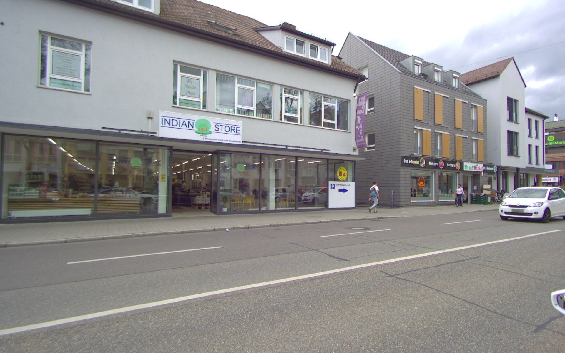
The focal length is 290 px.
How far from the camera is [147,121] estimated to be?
1198 cm

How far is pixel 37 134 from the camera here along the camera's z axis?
1031 centimetres

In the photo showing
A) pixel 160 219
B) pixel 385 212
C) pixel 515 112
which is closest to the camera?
pixel 160 219

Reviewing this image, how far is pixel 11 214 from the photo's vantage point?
397 inches

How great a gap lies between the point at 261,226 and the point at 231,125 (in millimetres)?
4824

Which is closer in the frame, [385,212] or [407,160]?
[385,212]

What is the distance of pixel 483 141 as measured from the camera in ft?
84.5

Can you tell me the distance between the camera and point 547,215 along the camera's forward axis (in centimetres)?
1223

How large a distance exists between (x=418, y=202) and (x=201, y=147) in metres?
15.8

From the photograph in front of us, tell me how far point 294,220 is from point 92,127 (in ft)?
27.8

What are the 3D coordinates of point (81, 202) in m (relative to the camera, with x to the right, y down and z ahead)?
(-8.10, 0.92, 11.55)

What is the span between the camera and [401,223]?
11094 mm

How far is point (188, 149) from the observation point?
13.9 m

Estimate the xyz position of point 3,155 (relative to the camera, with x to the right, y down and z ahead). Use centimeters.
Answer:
(-997, -79, 1028)

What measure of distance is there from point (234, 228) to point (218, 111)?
19.7 feet

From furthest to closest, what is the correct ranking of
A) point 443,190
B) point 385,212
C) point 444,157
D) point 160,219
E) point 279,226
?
1. point 443,190
2. point 444,157
3. point 385,212
4. point 160,219
5. point 279,226

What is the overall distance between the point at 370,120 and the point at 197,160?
13.5 meters

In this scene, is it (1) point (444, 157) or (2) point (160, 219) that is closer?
(2) point (160, 219)

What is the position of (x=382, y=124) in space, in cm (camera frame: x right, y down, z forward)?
(710, -377, 2107)

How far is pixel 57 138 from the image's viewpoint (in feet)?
40.8

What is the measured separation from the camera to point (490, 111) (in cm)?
2776

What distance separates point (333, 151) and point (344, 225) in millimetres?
7592
